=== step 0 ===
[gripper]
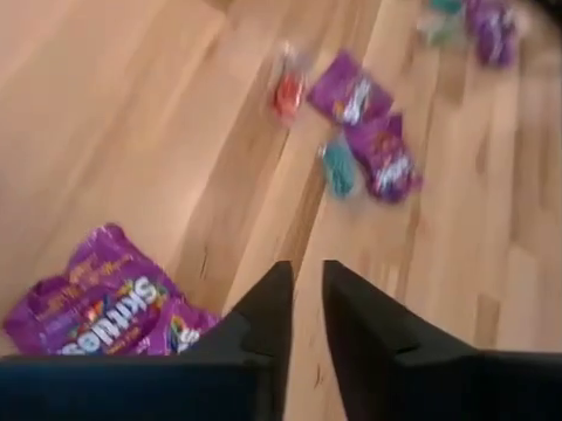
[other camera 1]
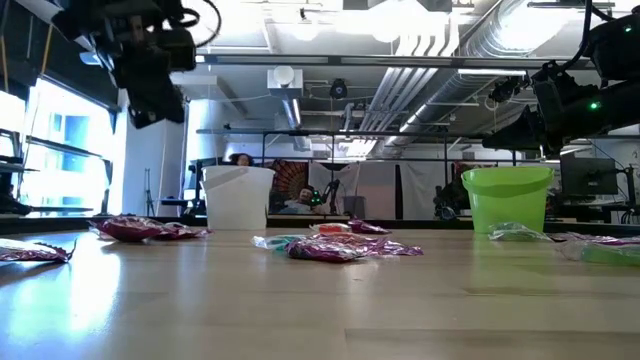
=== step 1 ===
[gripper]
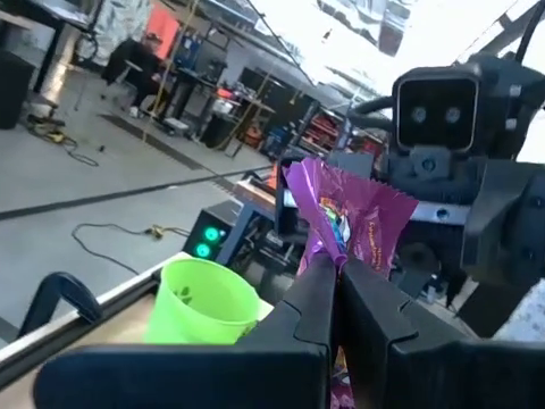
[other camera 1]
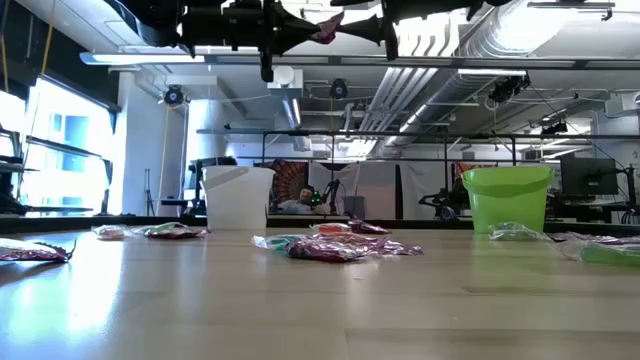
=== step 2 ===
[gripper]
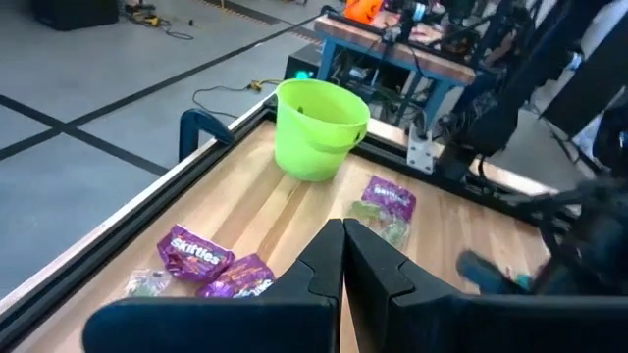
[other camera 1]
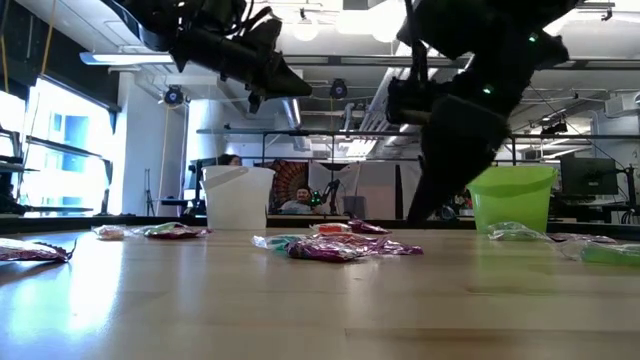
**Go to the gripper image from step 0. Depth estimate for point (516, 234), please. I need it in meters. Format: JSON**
{"result_m": 0.403}

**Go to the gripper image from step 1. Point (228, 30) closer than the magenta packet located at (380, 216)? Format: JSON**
{"result": false}

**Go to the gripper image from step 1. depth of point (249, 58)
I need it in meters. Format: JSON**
{"result_m": 5.371}

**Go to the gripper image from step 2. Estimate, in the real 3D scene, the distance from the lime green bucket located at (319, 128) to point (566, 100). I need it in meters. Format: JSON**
{"result_m": 4.230}

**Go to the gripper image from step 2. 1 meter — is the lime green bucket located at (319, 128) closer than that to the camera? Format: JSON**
{"result": true}

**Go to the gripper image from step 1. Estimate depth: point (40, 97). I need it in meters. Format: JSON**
{"result_m": 3.892}

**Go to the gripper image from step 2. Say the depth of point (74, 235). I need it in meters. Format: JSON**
{"result_m": 1.247}

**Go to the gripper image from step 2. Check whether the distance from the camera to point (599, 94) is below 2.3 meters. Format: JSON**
{"result": false}

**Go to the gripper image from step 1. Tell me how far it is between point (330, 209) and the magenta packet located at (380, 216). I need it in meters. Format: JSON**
{"result_m": 0.021}

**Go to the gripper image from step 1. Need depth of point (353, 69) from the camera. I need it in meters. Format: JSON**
{"result_m": 5.046}

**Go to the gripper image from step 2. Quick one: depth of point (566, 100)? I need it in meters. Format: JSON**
{"result_m": 3.505}

